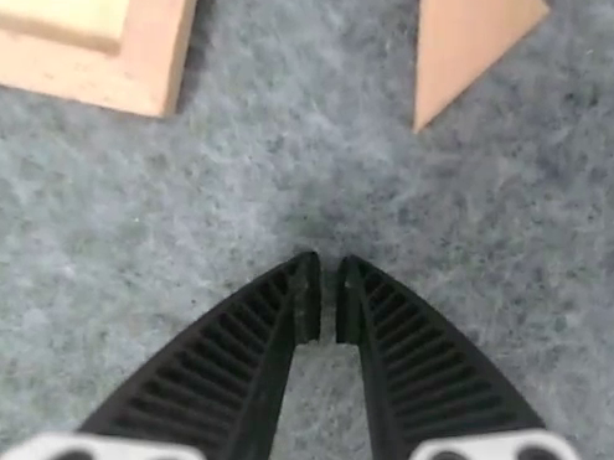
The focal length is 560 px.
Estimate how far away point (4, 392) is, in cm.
11.8
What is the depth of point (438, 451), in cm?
7.3
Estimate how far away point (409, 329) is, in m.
0.103
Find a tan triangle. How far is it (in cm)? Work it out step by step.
Pixel: (467, 3)
Edge pixels: (420, 7), (546, 13)
Span in the image = √((546 − 420)² + (13 − 7)²) = 126 px
True span ≈ 2.4 cm
Depth = focal length × true span / span in the image = 560 × 2.4 / 126 = 10.7 cm
